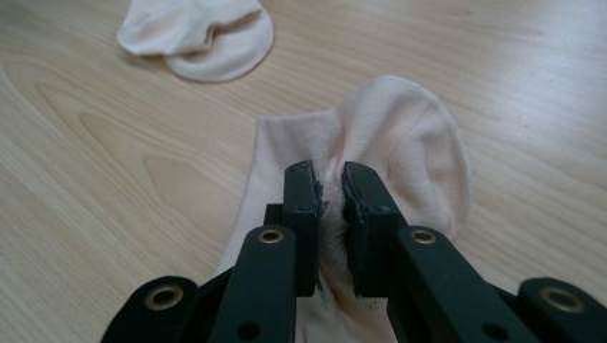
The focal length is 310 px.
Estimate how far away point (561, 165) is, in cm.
15.4
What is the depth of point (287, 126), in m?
0.133
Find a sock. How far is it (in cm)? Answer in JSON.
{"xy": [211, 35], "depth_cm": 19.8}
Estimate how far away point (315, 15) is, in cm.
23.2
